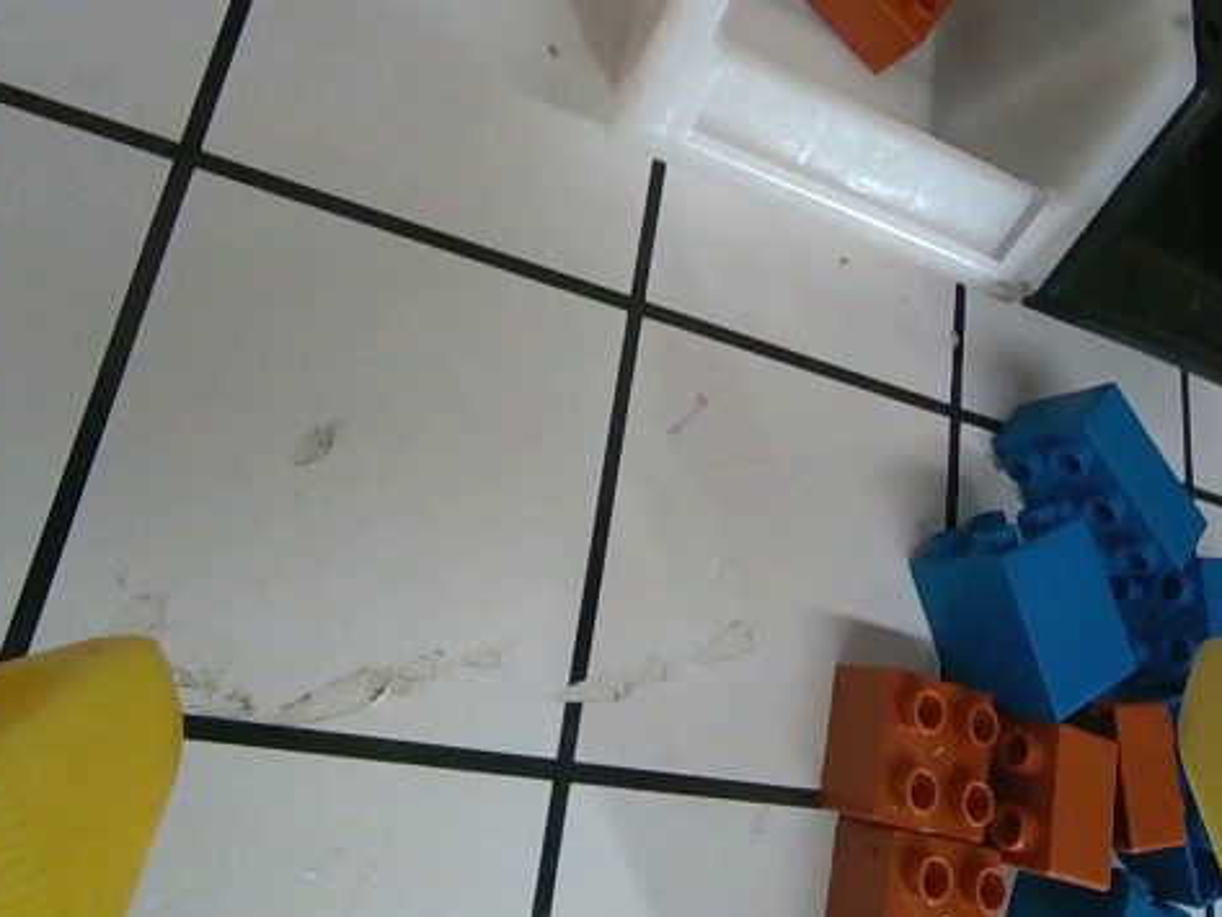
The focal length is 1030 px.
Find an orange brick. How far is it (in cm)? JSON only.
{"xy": [1055, 768], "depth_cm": 22.3}
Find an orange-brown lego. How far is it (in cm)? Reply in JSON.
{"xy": [910, 737], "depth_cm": 22.1}
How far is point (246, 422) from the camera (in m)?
0.19
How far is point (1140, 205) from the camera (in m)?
0.25
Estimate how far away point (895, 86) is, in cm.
29.7
